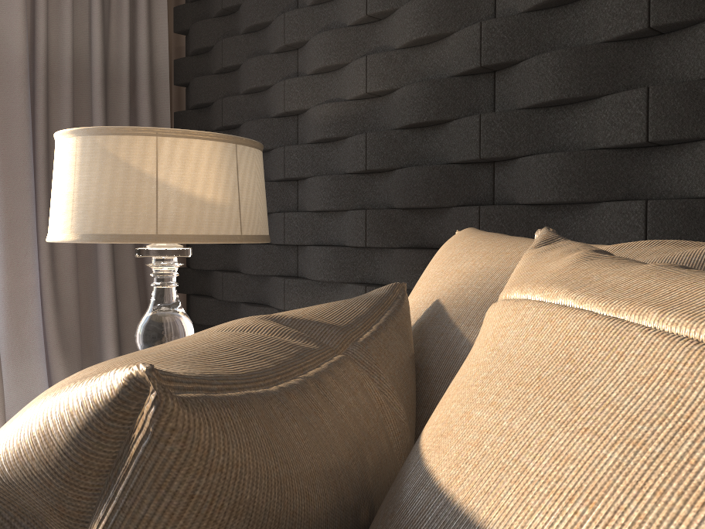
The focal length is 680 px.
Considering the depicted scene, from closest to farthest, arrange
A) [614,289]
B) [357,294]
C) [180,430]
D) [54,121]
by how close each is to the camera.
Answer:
[180,430]
[614,289]
[357,294]
[54,121]

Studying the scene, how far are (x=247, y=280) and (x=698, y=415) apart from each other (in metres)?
2.17

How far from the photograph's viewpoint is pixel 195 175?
55.6 inches

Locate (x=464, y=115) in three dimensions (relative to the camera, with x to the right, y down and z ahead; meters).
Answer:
(0.25, -0.34, 1.53)

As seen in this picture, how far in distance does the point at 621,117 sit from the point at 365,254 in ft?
2.75

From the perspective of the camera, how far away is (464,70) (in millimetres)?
1496

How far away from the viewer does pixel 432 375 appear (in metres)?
0.63

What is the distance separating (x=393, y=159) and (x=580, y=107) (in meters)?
0.55

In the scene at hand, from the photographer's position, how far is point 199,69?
2607 mm

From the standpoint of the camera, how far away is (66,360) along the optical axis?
97.1 inches

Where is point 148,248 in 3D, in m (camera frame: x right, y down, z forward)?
(-0.44, -0.04, 1.55)

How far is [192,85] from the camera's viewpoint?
2.58 m

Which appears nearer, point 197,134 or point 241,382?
point 241,382

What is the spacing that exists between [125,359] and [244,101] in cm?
208

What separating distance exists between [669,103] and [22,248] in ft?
6.86

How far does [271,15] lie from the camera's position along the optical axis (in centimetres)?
216

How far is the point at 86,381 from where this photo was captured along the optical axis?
25cm

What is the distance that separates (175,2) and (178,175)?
1.79 metres

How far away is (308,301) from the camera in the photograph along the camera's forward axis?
204 centimetres

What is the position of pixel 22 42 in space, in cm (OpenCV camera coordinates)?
(-108, -73, 240)

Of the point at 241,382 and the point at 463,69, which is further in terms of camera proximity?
the point at 463,69

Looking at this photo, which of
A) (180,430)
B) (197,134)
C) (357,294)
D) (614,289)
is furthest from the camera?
(357,294)

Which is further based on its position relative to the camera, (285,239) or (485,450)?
(285,239)
